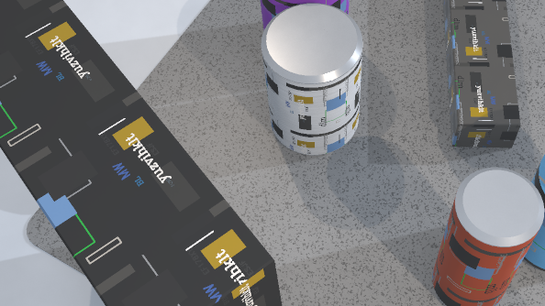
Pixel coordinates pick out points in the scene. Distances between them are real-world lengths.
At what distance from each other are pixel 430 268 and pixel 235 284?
13.42 inches

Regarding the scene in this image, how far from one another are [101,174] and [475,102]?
39.0 cm

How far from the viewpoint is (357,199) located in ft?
2.034

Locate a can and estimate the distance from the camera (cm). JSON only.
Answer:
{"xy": [313, 77], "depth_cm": 54.8}

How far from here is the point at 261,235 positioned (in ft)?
2.001

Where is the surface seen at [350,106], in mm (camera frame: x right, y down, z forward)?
(59, -35, 598)

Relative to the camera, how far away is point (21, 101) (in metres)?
0.321

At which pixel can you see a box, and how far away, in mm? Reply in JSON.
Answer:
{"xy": [479, 51], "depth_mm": 639}

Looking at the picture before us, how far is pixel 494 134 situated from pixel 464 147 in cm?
3.0

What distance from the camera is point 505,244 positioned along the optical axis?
454mm

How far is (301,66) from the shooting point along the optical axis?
0.553m

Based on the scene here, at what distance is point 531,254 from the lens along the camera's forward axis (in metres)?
0.565

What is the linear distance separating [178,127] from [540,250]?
0.307m

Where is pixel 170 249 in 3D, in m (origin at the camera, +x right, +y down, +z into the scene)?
(-0.037, 0.035, 0.284)

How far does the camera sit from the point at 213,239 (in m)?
0.285

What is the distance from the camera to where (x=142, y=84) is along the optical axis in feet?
2.262
